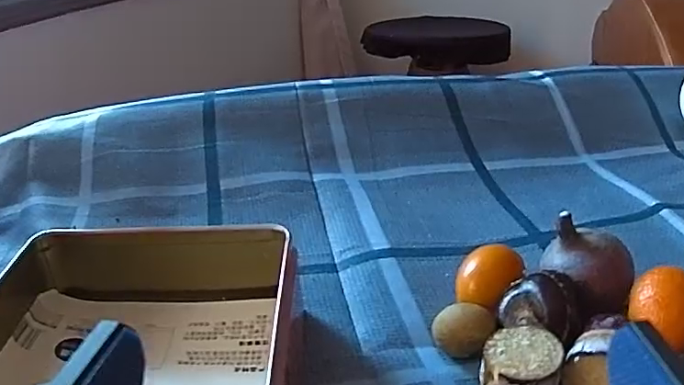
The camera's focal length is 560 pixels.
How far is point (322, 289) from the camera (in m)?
0.307
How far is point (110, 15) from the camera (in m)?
1.377
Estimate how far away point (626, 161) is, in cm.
46.0
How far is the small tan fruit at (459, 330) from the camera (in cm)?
25.6
